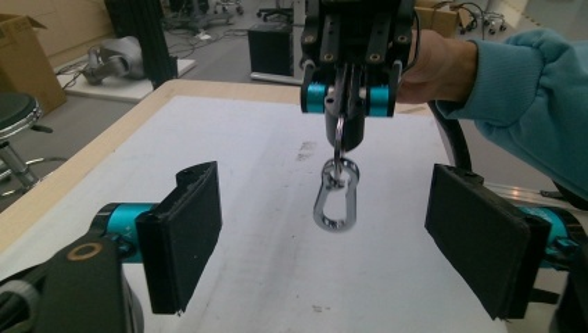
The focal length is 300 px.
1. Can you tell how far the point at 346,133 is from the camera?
approximately 0.147 m
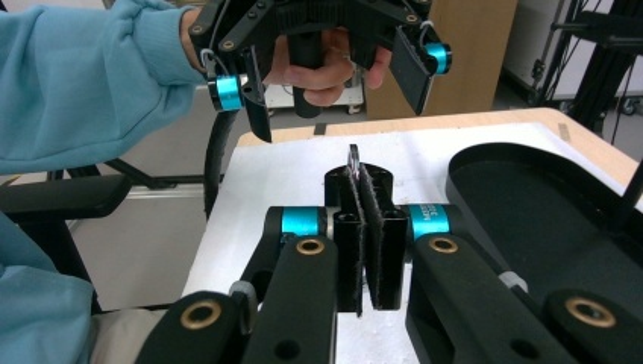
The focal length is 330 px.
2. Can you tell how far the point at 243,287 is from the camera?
approximately 0.070 m
